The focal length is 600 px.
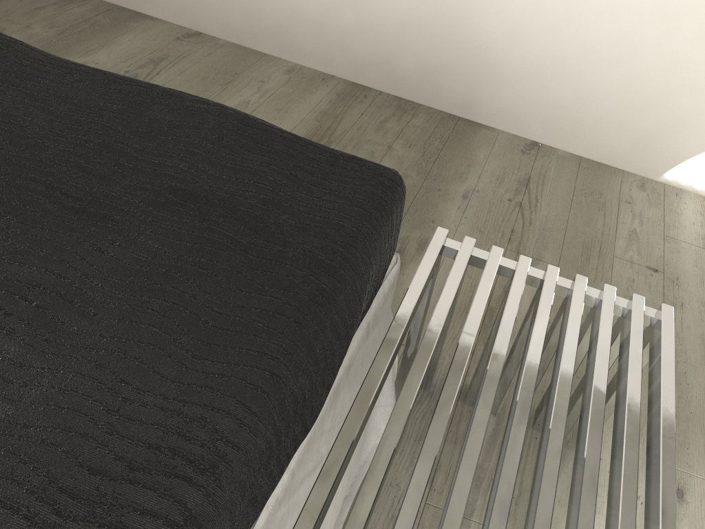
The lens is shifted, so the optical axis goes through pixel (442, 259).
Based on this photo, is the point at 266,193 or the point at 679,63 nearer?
the point at 266,193

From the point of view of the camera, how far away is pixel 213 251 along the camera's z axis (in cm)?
94

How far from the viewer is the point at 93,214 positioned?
37.1 inches

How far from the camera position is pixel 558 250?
2.36 meters

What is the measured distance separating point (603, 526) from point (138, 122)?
1.45m

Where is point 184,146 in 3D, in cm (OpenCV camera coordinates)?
(-48, -21, 111)

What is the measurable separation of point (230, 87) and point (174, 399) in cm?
230

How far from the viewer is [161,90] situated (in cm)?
122

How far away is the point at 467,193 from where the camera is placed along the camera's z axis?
8.25ft

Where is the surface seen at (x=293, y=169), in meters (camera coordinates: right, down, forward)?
(-0.28, -0.17, 1.13)

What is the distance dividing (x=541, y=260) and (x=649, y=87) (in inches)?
38.1

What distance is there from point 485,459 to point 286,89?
1.98 m

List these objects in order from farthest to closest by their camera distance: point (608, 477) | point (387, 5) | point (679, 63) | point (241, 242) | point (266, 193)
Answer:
point (387, 5) → point (679, 63) → point (608, 477) → point (266, 193) → point (241, 242)

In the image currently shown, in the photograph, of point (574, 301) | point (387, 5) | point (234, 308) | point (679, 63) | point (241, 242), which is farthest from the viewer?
point (387, 5)

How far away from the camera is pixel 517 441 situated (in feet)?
3.49

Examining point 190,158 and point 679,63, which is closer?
point 190,158

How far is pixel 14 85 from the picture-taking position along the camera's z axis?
1.14 m

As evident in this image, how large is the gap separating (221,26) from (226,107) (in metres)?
2.11

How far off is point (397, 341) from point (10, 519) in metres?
0.67

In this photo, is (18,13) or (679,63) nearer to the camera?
(679,63)

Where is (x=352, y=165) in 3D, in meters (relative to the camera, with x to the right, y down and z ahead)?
(-0.18, -0.18, 1.17)

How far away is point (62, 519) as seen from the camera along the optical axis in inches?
24.8

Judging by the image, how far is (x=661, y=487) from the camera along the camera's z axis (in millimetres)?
1056
